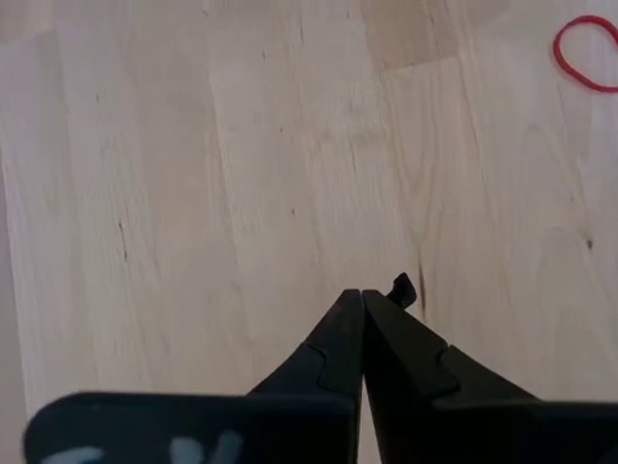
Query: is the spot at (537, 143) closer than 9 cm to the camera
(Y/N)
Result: N
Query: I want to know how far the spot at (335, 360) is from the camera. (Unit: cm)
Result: About 6.7 cm
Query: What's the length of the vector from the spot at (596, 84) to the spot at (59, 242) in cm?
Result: About 31.4 cm
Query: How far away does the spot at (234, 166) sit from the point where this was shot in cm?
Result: About 23.9 cm
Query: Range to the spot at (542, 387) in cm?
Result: About 20.9 cm
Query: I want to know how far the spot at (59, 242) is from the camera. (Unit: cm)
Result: About 24.8 cm
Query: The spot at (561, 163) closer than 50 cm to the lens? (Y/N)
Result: Y
